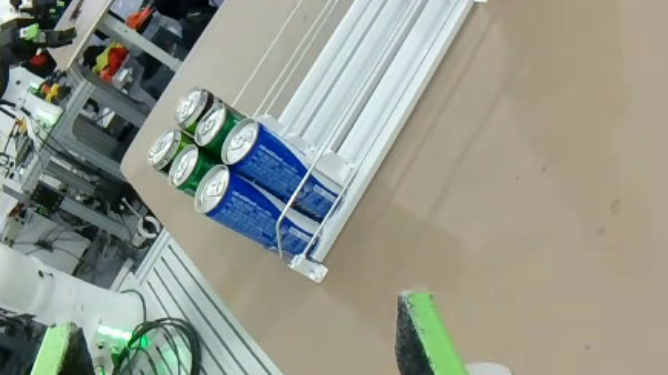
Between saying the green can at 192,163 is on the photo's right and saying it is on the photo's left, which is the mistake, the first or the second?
The first
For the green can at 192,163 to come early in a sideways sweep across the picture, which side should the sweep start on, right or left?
Left
